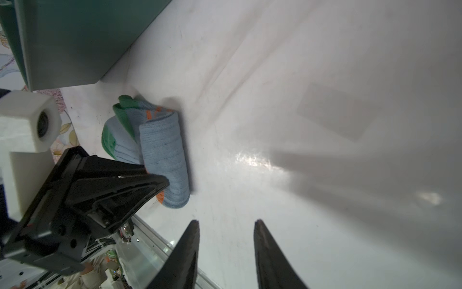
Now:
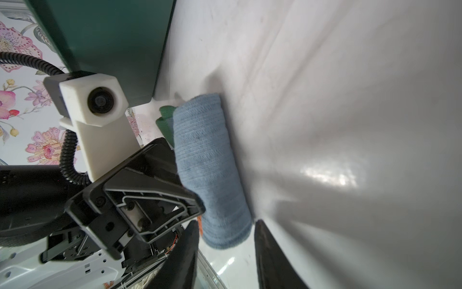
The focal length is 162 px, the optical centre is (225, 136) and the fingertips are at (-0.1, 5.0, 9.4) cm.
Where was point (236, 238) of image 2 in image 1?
[185, 202]
